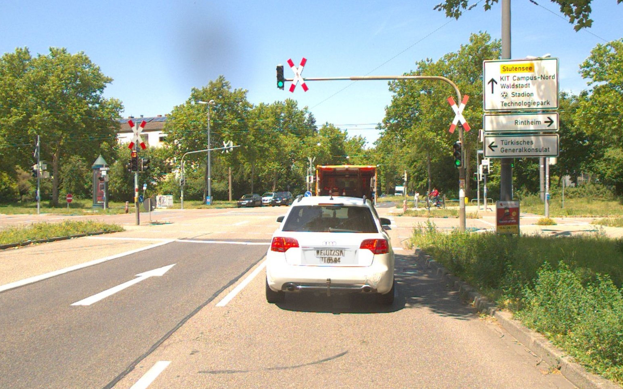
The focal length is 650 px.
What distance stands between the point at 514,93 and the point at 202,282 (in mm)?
10834

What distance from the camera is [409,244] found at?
1770 cm

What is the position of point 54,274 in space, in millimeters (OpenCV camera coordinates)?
(-4626, 1379, 11938)

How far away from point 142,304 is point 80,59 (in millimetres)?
64366

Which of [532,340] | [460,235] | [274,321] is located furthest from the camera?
[460,235]

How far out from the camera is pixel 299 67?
82.6ft

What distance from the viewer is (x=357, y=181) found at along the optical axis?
27.1 m

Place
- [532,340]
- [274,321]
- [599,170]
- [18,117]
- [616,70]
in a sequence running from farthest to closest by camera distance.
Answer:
1. [18,117]
2. [599,170]
3. [616,70]
4. [274,321]
5. [532,340]

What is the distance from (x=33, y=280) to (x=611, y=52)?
171 feet

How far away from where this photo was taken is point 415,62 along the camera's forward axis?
69687 mm

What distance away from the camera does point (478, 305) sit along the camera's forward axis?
872 centimetres

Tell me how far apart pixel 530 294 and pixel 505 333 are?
0.56m

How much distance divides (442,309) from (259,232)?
15528 millimetres

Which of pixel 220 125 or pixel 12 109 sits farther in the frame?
pixel 220 125

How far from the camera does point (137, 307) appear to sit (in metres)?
8.57

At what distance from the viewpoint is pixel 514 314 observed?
760 centimetres

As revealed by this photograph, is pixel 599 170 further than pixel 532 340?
Yes

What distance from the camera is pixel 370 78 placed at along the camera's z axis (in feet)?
79.5

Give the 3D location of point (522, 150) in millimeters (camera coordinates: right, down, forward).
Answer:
(5776, -1154, 17756)

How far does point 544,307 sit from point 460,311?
1.57 metres

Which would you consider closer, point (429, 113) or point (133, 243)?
point (133, 243)

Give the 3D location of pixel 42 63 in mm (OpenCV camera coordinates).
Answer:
(-27835, -12992, 68438)

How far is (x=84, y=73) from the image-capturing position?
225ft
